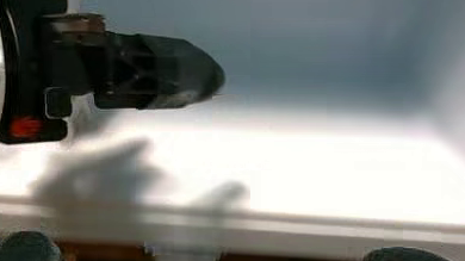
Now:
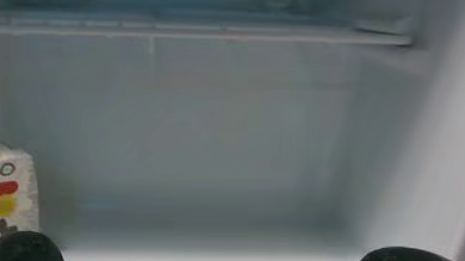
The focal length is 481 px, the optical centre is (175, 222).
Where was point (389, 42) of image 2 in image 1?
out of view
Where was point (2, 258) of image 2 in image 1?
on the gripper
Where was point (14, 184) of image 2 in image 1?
hidden
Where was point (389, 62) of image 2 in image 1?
out of view
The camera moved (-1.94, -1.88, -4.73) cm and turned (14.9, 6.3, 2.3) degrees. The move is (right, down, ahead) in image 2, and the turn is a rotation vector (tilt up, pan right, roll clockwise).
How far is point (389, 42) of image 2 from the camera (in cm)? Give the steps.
Match in image 1: out of view, so can't triangulate
Depth by eye ≈ 35.5 cm
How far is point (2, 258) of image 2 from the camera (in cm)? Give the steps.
Match in image 1: it moves with the camera, so can't triangulate
Depth by eye ≈ 8.2 cm
